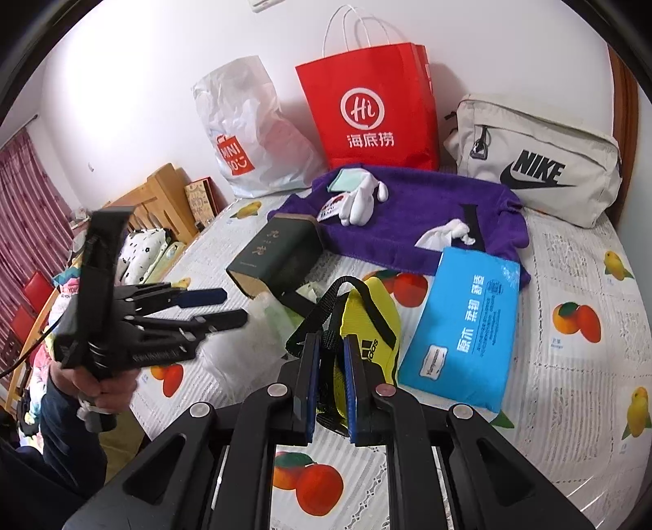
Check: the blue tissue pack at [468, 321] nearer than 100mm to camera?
no
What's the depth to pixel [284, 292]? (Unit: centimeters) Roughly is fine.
31cm
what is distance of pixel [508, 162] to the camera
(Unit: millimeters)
301mm
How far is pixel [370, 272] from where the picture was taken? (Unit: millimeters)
323mm
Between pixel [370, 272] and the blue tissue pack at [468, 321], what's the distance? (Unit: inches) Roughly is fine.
6in
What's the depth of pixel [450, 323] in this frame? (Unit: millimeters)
184mm
